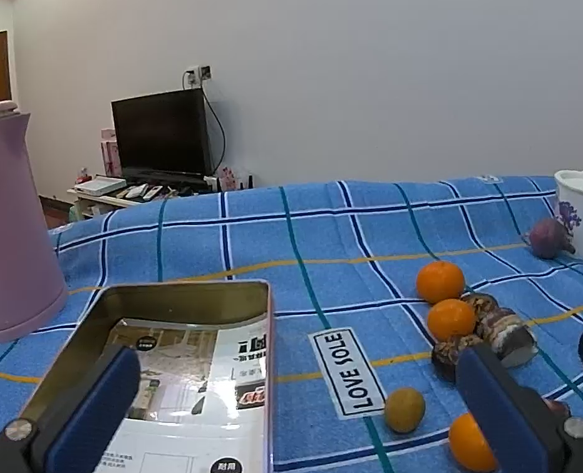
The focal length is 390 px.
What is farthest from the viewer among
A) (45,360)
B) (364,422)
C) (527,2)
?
(527,2)

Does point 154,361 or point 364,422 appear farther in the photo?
point 154,361

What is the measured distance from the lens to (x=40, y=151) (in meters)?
3.163

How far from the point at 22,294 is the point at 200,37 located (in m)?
1.774

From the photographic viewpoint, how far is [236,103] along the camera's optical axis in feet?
5.737

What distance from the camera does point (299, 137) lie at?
163.4 cm

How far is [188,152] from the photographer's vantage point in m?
1.850

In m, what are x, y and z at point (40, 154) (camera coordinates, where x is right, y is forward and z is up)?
(-2.514, 3.178, 0.817)

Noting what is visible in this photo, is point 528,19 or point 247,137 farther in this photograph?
point 247,137

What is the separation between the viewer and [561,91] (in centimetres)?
99.8

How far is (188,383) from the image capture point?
0.259 meters

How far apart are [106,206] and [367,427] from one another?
2107 mm

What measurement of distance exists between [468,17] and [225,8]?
110.7cm

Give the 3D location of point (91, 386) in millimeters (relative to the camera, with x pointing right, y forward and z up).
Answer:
(-50, 81, -38)

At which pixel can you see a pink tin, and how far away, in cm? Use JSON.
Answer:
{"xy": [189, 391], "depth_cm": 25.0}

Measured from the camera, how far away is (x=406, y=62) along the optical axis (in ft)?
4.178

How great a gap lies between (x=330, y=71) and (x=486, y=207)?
1169 millimetres

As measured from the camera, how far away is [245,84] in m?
1.680
